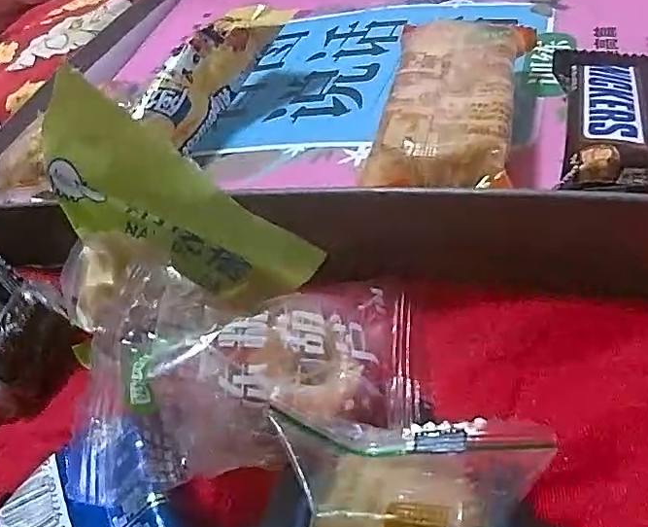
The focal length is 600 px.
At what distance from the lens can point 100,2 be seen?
1.446 ft

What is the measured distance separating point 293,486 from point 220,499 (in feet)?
0.099

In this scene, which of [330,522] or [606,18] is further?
[606,18]

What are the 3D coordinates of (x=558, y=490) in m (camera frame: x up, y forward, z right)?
(-0.043, 0.102, 0.044)

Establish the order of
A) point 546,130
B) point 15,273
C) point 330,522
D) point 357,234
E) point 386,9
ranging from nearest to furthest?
point 330,522 → point 357,234 → point 546,130 → point 15,273 → point 386,9

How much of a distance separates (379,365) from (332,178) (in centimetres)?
8.1

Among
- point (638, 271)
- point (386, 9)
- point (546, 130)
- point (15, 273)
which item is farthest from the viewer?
point (386, 9)

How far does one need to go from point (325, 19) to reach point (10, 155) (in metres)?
0.163

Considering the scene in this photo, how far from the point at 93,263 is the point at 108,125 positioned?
41 mm

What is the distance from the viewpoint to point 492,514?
3.49 inches

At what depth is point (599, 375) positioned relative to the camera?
11.6cm

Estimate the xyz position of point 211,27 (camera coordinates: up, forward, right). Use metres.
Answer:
(0.091, 0.215, -0.045)

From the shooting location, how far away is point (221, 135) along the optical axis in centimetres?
22.9

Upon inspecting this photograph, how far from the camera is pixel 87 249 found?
154 millimetres

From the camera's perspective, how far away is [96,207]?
0.141m

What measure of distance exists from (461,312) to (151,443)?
0.075 m

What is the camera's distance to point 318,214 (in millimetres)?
141

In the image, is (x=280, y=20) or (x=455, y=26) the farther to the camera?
(x=280, y=20)

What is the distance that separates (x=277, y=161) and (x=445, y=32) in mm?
72

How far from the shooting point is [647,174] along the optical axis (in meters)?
0.128

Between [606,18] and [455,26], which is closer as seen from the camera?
[455,26]

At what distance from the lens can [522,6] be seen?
243 mm

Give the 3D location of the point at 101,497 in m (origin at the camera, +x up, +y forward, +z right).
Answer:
(-0.049, 0.116, -0.050)
